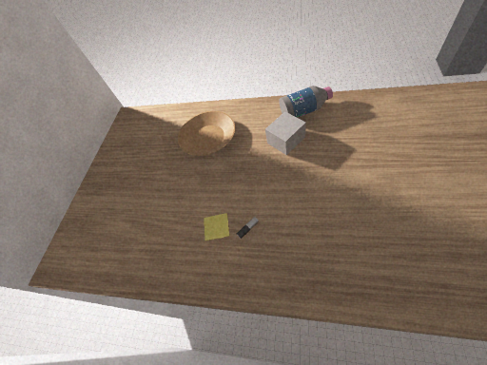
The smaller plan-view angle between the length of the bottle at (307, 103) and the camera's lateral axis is 18°.
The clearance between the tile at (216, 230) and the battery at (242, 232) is 0.6 inches.
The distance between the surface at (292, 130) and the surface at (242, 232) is 9.8 inches.
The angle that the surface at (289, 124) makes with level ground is 0°.
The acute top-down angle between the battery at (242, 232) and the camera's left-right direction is 42°.
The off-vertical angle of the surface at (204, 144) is 88°.
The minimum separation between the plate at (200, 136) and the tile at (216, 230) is 6.1 inches.
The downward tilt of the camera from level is 56°.
